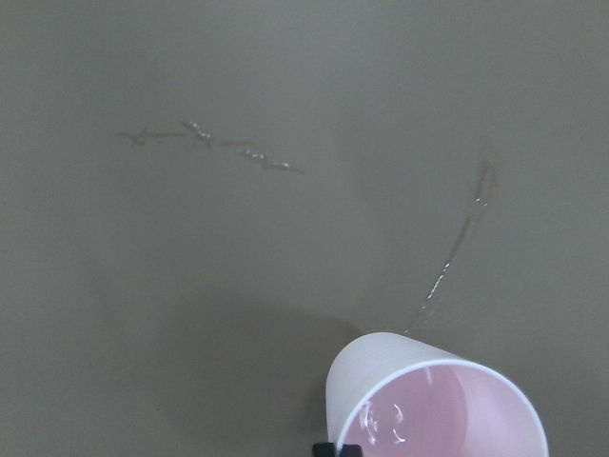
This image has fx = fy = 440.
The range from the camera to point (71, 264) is 23.6 centimeters.
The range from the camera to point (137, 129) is 24.8 centimeters.
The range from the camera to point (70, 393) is 23.1 centimeters.
